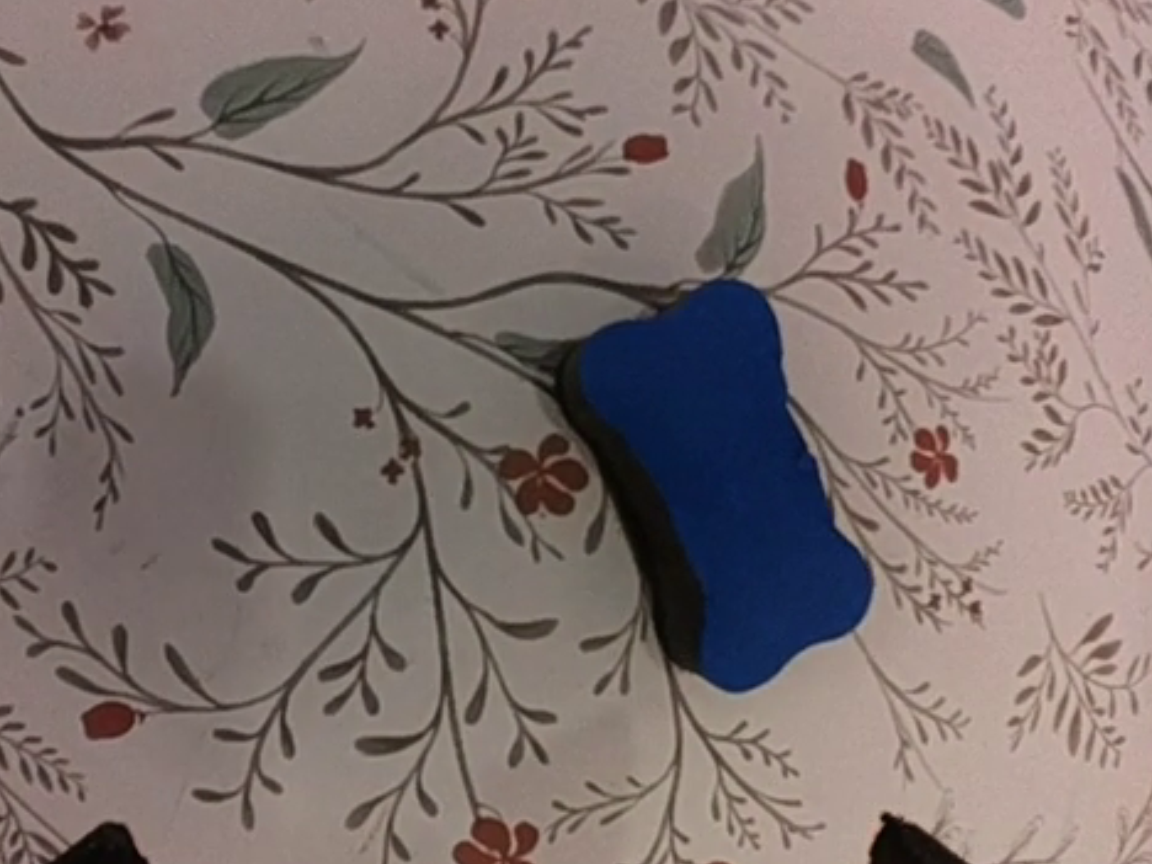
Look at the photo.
In this photo, the way the blue eraser @ (673,395) must go, left or right, to reach the floral cloth @ (180,220) is left.
Vertical direction in the photo, the blue eraser @ (673,395) to the floral cloth @ (180,220): up.
